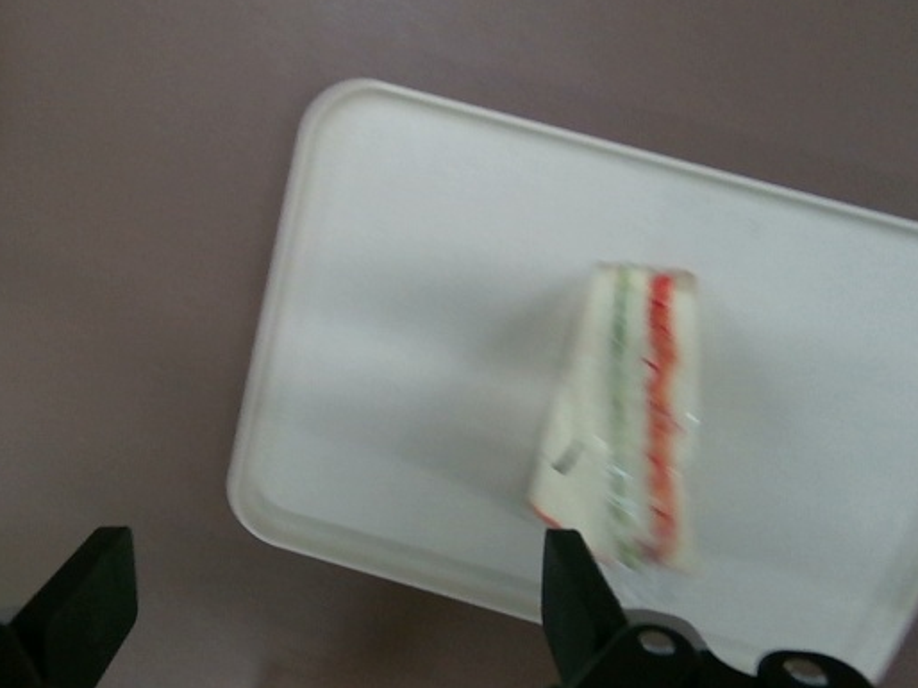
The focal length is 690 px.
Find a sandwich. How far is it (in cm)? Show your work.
Position in the image: (631, 417)
Edges: (604, 561), (630, 265)
Span in pixels = sqrt((630 - 604)^2 + (561 - 265)^2) = 297 px
True span: about 15.4 cm
Distance = focal length * true span / span in pixels = 690 * 15.4 / 297 = 35.8 cm
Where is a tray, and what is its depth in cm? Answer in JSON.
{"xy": [411, 342], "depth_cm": 37.8}
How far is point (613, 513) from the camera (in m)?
0.350
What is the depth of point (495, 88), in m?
0.342
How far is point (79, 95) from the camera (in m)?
0.368
